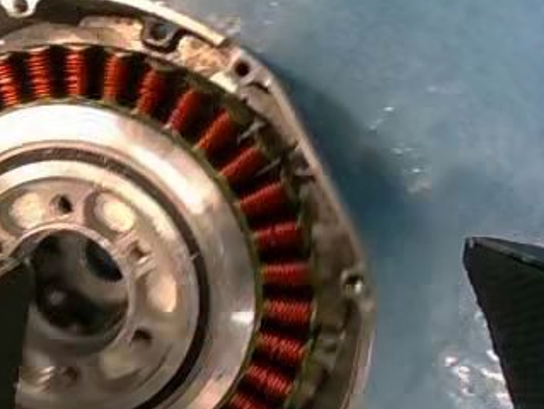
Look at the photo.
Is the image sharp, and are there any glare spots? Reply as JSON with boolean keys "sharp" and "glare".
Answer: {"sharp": false, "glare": true}
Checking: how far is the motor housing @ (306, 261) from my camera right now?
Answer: 4.1 inches
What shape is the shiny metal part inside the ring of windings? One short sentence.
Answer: It's a round disc with a hole in the middle.
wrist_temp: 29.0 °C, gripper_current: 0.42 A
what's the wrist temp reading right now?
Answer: 29.0 °C
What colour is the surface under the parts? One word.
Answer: Blue
